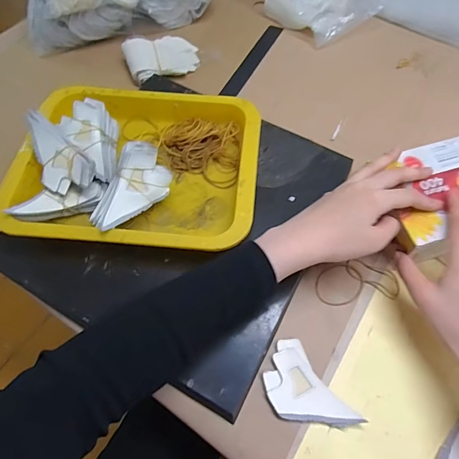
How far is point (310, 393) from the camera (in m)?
0.342
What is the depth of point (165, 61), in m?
0.543
